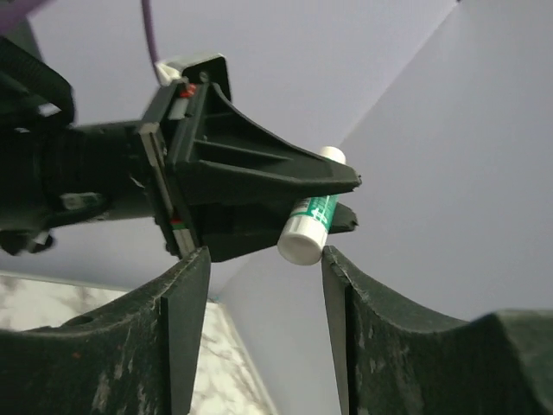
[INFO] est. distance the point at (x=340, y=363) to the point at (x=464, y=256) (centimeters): 59.6
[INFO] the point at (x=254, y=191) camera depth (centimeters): 15.2
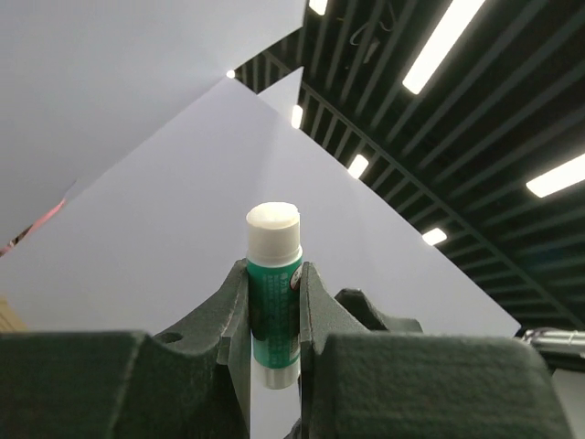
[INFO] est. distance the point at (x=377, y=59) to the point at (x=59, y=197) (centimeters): 199.7
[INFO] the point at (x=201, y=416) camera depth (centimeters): 5.8
